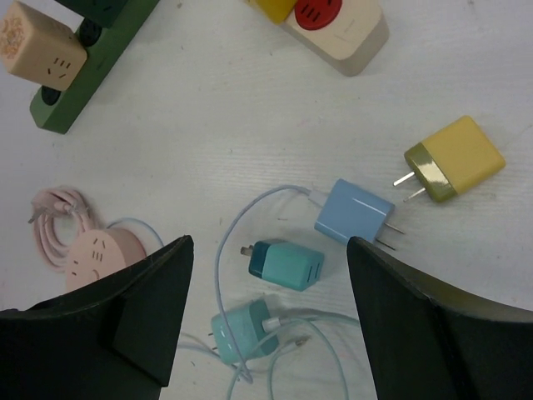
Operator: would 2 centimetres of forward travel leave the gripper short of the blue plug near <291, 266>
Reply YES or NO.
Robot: YES
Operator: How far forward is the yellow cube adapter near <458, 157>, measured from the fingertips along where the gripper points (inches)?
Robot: About 2.7 inches, forward only.
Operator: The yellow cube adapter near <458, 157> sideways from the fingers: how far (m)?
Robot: 0.115 metres right, more or less.
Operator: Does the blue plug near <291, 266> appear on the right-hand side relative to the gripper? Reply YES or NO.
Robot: YES
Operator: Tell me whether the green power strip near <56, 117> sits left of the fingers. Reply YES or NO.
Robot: YES
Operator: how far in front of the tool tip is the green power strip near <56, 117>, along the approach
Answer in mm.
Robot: Estimated 251 millimetres.
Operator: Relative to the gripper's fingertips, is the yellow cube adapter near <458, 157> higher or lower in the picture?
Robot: The yellow cube adapter near <458, 157> is higher in the picture.
